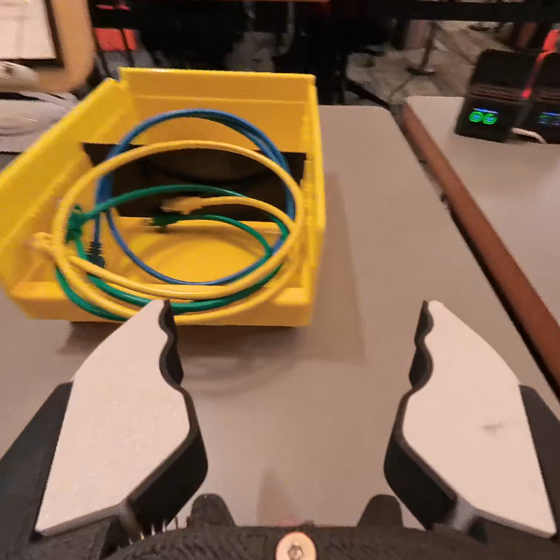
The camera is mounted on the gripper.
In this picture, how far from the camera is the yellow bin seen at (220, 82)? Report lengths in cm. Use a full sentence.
Measured from the camera, the yellow bin seen at (220, 82) is 40.9 cm away.
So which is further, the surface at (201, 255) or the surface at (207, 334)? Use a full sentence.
Of the surface at (201, 255) and the surface at (207, 334), the camera is farther from the surface at (201, 255).
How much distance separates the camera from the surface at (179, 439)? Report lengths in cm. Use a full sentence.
Relative to the camera, the surface at (179, 439) sits at a depth of 6.9 cm.
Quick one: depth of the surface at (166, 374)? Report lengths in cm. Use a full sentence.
The distance from the camera to the surface at (166, 374) is 8.7 cm.
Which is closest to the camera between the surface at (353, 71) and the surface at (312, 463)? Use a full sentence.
Comparing the surface at (353, 71) with the surface at (312, 463), the nearer to the camera is the surface at (312, 463).
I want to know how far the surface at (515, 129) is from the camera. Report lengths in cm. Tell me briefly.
The surface at (515, 129) sits 48.8 cm from the camera.
